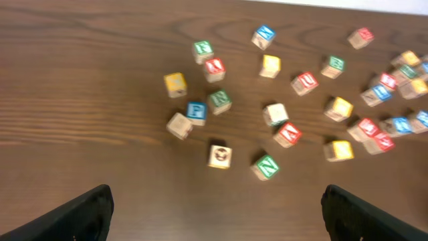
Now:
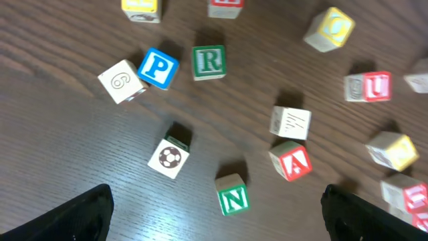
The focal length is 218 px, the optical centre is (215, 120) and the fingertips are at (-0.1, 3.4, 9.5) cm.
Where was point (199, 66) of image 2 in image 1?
[216, 103]
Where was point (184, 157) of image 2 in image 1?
[229, 151]
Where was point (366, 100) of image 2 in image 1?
[307, 89]
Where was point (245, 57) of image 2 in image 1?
[235, 94]
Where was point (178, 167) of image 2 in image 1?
[228, 158]
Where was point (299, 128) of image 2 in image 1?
[281, 112]
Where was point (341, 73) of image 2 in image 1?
[287, 83]
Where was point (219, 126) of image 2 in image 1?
[239, 134]
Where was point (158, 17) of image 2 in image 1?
[186, 91]
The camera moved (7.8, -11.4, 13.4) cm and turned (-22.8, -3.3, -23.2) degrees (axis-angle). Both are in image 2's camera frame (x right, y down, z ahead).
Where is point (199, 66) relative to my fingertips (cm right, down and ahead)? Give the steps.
In image 1: (216, 103)
Lens distortion: small
Corrected for the turn = (216, 103) rotated by (22.8, 3.3, 23.2) degrees = (256, 15)
Shift in x = 256 - 199 = 57 px
Pixels from centre = 256 - 215 = 41 px
Depth = (focal length * move right - pixels from centre * move ahead) / shift = (218 * 7.8 - 41 * 13.4) / 57 = (1700.4 - 549.4) / 57 = 1151 / 57 = 20.2 cm
Right of the camera = (x - centre x) * depth / focal length = (199 - 215) * 20.2 / 218 = -1.5 cm
Down from the camera = (y - centre y) * depth / focal length = (66 - 120) * 20.2 / 218 = -5.0 cm
From the fingertips = (right, down, depth) - fingertips = (-1.5, -5.0, 20.2) - (-0.1, 3.4, 9.5) = (-1.4, -8.4, 10.7) cm
Between the fingers? no
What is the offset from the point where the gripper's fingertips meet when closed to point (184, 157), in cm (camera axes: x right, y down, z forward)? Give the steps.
In image 1: (229, 151)
Lens distortion: small
Corrected for the turn = (229, 151) rotated by (22.8, 3.3, 23.2) degrees = (246, 71)
Shift in y = 71 - 157 = -86 px
Pixels from centre = 71 - 120 = -49 px
Depth = (focal length * move down - pixels from centre * move ahead) / shift = (218 * (-11.4) - (-49) * 13.4) / (-86) = (-2485.2 - (-656.6)) / (-86) = -1828.6 / (-86) = 21.3 cm
Right of the camera = (x - centre x) * depth / focal length = (184 - 215) * 21.3 / 218 = -3.0 cm
Down from the camera = (y - centre y) * depth / focal length = (157 - 120) * 21.3 / 218 = 3.6 cm
From the fingertips = (right, down, depth) - fingertips = (-3.0, 3.6, 21.3) - (-0.1, 3.4, 9.5) = (-2.9, 0.2, 11.8) cm
Between the fingers? no
